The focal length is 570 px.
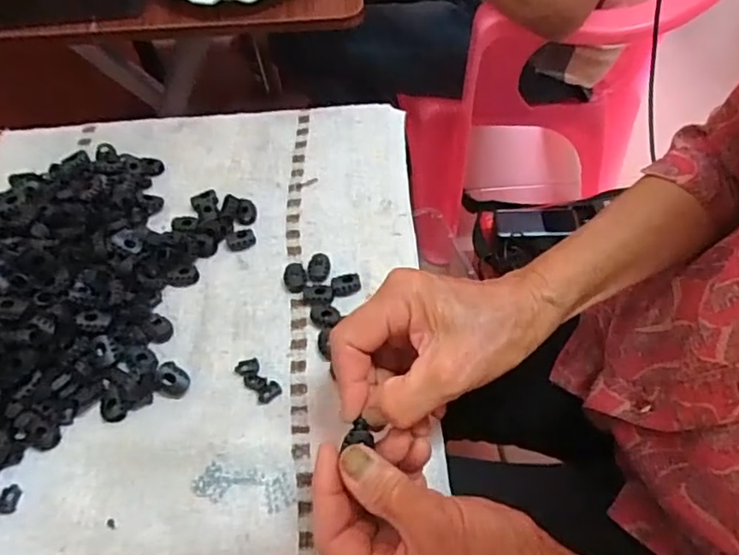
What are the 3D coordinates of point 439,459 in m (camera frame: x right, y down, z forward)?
(0.045, 0.114, 0.366)

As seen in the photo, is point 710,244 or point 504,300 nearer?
point 504,300

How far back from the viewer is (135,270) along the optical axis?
1.472ft

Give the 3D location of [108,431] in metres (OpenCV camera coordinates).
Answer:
(-0.165, 0.097, 0.396)

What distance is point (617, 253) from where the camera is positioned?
1.087 ft

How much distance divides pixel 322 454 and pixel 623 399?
0.643ft

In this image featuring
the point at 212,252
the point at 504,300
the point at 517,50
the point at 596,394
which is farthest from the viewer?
the point at 517,50

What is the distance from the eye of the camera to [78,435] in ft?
1.30

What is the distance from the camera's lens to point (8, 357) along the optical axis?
0.40 meters

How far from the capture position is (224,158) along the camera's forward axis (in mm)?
533

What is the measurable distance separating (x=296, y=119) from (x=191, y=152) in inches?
3.97

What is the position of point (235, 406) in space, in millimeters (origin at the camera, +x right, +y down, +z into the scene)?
(-86, 84, 397)

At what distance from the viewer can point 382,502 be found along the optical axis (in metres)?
0.30

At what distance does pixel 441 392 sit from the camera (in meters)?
0.29

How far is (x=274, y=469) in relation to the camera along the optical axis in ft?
1.21

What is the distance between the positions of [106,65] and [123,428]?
1.805 feet

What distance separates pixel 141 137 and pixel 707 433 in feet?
1.71

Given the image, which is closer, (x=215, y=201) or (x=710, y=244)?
(x=710, y=244)

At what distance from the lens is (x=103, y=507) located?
0.37 m

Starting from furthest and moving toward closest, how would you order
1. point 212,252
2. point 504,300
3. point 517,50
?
point 517,50 > point 212,252 > point 504,300

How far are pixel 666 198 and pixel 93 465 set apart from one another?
0.40m

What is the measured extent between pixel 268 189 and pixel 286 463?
235 mm

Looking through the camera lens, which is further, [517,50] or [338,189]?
[517,50]
